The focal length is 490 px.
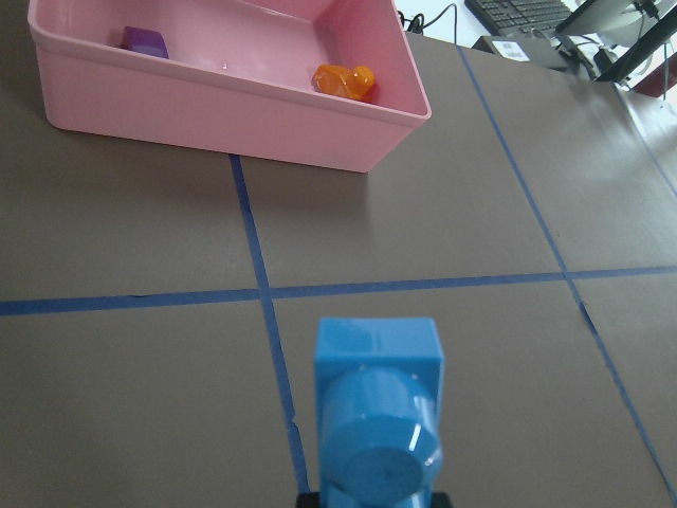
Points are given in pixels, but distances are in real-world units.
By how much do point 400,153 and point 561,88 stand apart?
501 millimetres

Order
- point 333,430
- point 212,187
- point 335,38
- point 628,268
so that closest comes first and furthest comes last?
point 333,430 < point 212,187 < point 335,38 < point 628,268

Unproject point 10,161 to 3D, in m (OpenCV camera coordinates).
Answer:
(-0.246, -0.072, 0.367)

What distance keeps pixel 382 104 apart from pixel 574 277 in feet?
1.107

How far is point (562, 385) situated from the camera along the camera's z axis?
20.64 inches

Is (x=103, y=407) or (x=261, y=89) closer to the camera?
(x=103, y=407)

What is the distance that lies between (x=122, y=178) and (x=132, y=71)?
0.300 feet

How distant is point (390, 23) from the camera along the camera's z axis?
1.703ft

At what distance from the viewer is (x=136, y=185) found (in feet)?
1.334

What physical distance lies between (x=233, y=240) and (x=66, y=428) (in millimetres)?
187

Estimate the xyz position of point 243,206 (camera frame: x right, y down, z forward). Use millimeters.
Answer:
(-87, -45, 448)

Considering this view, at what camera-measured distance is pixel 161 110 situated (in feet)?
1.292

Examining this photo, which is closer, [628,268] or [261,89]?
[261,89]

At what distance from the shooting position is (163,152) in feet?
1.424

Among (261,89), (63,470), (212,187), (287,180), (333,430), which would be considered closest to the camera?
(333,430)

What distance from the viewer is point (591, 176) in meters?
0.791

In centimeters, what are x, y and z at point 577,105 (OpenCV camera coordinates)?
(43.7, -27.8, 90.2)

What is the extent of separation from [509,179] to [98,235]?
518 millimetres

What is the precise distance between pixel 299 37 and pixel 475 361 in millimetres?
427

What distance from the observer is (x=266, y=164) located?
0.481 meters

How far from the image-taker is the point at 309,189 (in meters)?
0.492

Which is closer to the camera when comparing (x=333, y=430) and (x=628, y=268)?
(x=333, y=430)

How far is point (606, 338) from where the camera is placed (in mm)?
601
